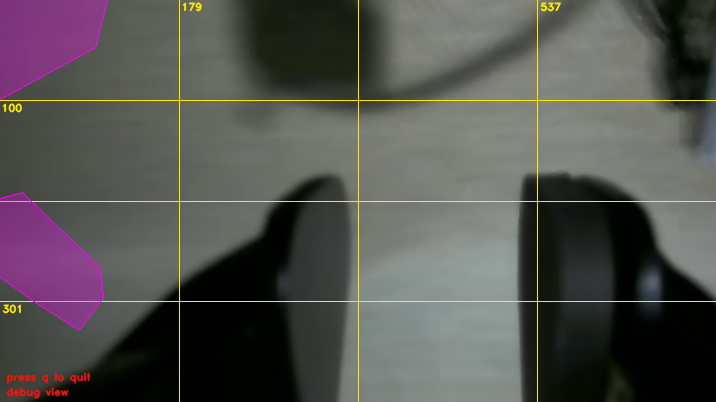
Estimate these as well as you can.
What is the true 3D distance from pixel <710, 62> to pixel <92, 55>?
30.8 cm.
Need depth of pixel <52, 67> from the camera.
38.4 cm.
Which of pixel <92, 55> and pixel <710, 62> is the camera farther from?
Pixel <92, 55>.
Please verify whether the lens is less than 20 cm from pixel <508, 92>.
Nope.
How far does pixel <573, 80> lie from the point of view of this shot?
33.1 cm.
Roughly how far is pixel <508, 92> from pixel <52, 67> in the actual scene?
23.6 cm.
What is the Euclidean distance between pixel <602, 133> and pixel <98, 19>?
25.8 cm.
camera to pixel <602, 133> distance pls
34.0 cm.
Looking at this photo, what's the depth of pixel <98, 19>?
36.6 cm.
